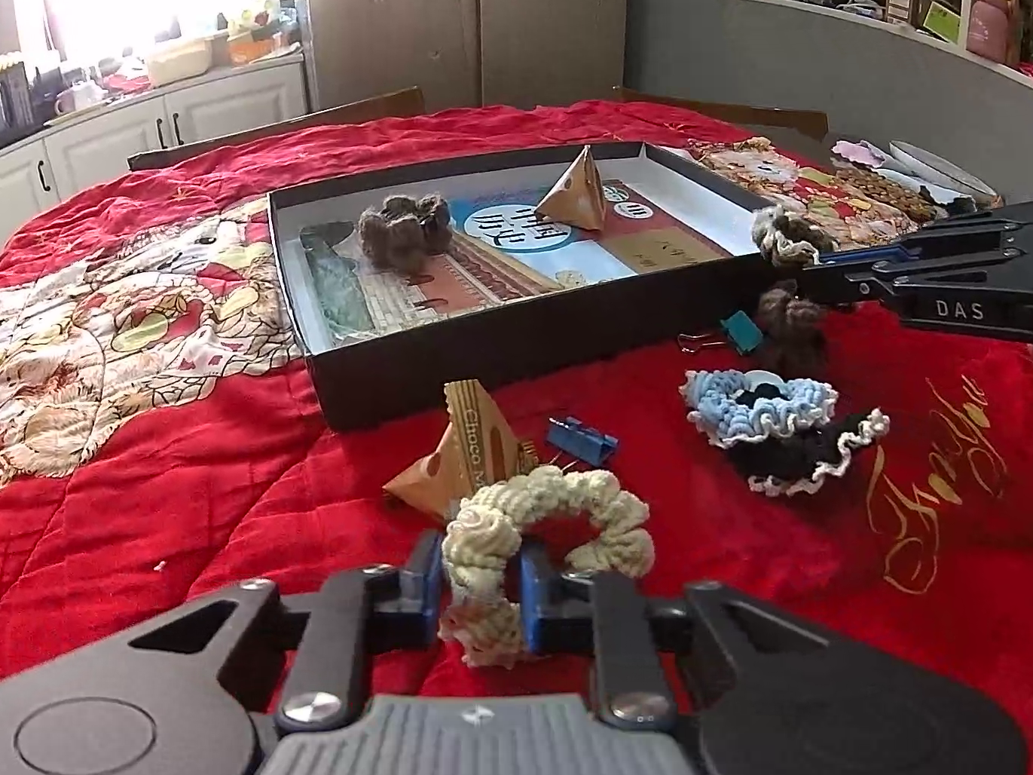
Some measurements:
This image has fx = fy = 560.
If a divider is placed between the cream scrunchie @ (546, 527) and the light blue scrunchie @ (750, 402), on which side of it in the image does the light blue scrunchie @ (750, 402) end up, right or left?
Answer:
right
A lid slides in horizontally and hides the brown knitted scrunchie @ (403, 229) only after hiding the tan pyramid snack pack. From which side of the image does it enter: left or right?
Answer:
right
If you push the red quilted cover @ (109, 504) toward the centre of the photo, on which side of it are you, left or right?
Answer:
left
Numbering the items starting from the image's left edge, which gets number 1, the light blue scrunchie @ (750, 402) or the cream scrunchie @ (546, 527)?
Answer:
the cream scrunchie
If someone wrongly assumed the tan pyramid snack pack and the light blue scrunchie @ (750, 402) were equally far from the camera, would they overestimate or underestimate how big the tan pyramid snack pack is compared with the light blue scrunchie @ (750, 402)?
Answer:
underestimate
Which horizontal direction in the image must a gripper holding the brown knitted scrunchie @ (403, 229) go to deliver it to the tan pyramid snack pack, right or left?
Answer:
right
